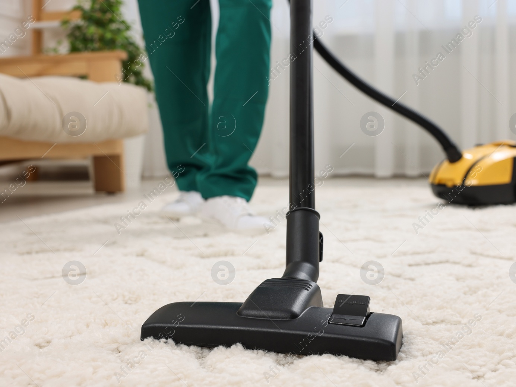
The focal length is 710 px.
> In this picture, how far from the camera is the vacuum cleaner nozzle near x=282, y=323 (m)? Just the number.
0.881
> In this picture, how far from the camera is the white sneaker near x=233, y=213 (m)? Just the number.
1.468
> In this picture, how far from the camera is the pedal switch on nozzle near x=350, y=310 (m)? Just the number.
0.887
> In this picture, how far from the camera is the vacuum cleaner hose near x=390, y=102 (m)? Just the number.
1.747
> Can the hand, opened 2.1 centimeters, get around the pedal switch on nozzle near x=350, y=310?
No
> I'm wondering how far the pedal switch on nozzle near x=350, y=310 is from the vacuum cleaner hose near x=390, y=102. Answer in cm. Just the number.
95.1
